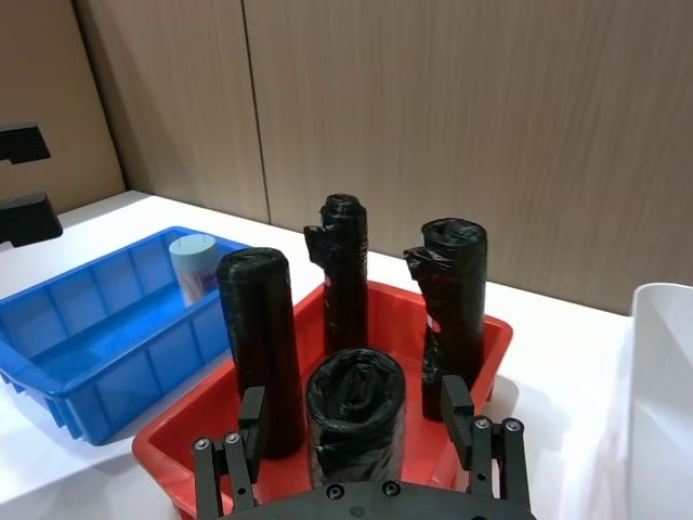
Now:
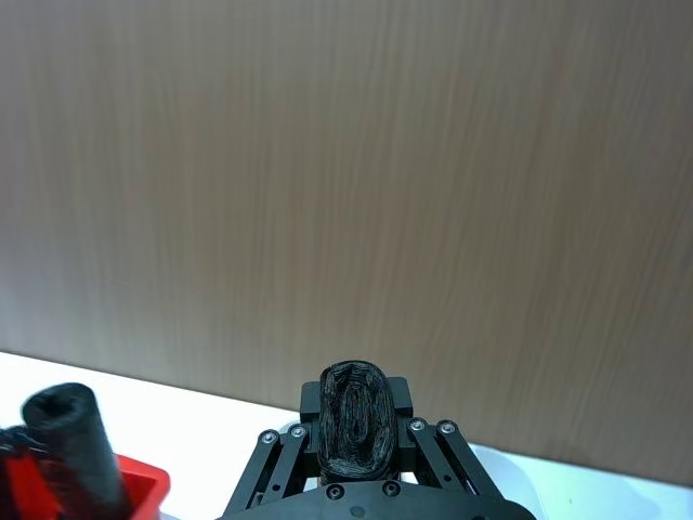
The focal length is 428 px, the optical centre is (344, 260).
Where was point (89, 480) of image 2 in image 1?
[472, 303]
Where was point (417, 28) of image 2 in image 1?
out of view
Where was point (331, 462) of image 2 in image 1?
on the gripper
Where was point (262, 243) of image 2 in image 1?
[584, 117]
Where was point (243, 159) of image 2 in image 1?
[578, 20]
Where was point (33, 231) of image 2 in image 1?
[344, 121]
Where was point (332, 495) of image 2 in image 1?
on the gripper
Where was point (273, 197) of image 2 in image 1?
[609, 61]
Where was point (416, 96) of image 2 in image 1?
out of view
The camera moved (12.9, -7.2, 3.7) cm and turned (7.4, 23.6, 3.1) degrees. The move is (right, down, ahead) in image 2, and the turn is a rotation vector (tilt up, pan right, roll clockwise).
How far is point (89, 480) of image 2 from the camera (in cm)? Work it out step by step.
Same point in image 1: (472, 303)
Lens distortion: small
Corrected for the turn = (472, 303) rotated by (-7.4, -23.6, -3.1) degrees = (296, 356)
Disparity in x = 296 − 89 = 207 px
Pixels from centre = 296 − 344 = -48 px
Depth = (focal length × move right − pixels from centre × move ahead) / disparity = (428 × 12.9 − (-48) × 3.7) / 207 = (5521.2 − (-177.6)) / 207 = 5698.8 / 207 = 27.5 cm
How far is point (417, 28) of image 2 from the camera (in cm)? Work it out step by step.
Same point in image 1: out of view, so can't triangulate
Estimated depth ≈ 36.7 cm
